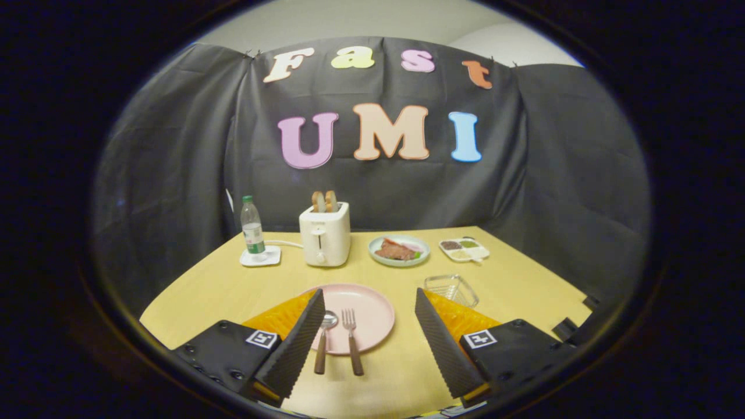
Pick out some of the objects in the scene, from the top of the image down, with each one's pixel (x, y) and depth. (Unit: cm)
colorful decorative letter: [375, 122]; 78.5 cm
colorful decorative letter: [465, 151]; 83.5 cm
colorful decorative letter: [293, 154]; 80.4 cm
bread slice: [330, 197]; 57.4 cm
bread slice: [318, 198]; 56.7 cm
plastic bottle: [251, 223]; 48.5 cm
white toaster: [326, 236]; 49.3 cm
white divided tray: [460, 249]; 60.6 cm
plate of meat: [393, 250]; 57.5 cm
pink plate: [374, 314]; 33.9 cm
fork: [348, 320]; 32.1 cm

